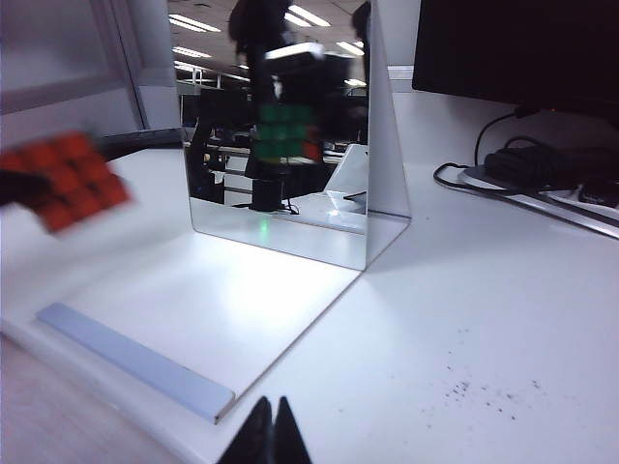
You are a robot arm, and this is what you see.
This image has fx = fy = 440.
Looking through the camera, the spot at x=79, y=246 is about 44 centimetres away.
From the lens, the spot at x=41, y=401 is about 26 centimetres away.
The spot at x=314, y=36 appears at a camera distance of 31 centimetres.
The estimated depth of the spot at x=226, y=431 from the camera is 23 centimetres.
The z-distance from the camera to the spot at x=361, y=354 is 27 centimetres.
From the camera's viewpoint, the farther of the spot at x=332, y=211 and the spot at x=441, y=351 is the spot at x=332, y=211.
